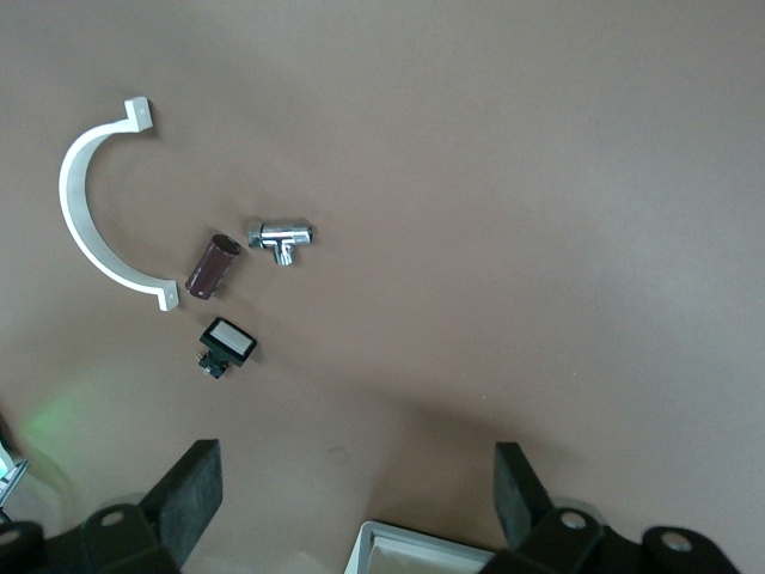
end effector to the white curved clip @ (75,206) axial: 28.5 cm
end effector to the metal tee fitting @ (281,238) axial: 27.1 cm
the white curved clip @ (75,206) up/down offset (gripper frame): up 12.0 cm
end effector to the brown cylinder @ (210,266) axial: 28.0 cm
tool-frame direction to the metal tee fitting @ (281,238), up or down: up
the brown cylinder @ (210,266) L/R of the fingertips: left
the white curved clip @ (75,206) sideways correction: left 28.7 cm
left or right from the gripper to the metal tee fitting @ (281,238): left
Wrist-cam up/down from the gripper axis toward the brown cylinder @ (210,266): up
